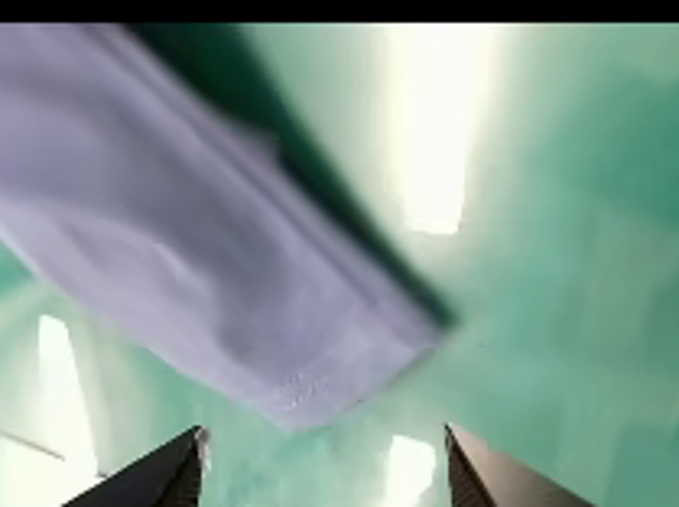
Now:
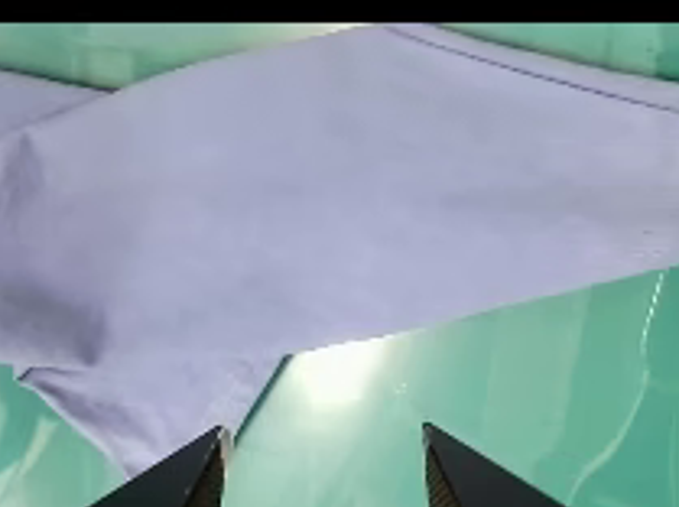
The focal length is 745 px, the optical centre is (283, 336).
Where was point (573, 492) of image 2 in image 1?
out of view
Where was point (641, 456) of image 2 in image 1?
out of view
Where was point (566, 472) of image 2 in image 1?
out of view
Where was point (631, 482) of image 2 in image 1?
out of view
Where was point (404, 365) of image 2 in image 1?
out of view
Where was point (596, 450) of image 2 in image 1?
out of view
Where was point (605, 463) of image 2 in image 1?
out of view
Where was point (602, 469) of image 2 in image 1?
out of view
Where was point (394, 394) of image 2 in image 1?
out of view
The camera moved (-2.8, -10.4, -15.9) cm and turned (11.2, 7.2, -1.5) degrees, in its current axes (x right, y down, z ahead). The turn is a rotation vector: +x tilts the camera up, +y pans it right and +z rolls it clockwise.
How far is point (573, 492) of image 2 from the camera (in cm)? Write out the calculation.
Same point in image 1: out of view, so can't triangulate
Depth ≈ 34.2 cm
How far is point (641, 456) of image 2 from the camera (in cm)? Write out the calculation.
Same point in image 1: out of view, so can't triangulate
Depth ≈ 32.7 cm
